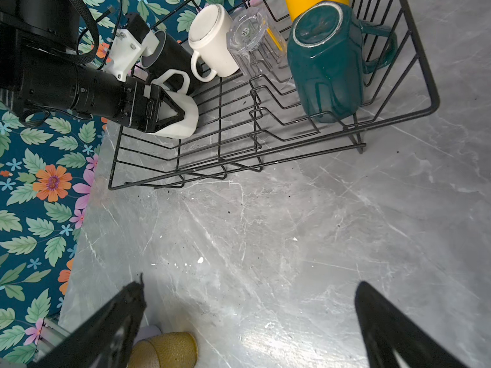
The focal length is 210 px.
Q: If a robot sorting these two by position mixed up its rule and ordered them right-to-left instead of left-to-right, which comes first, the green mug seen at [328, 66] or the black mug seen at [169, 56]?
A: the green mug
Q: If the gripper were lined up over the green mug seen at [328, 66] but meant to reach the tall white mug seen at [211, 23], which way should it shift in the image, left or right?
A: left
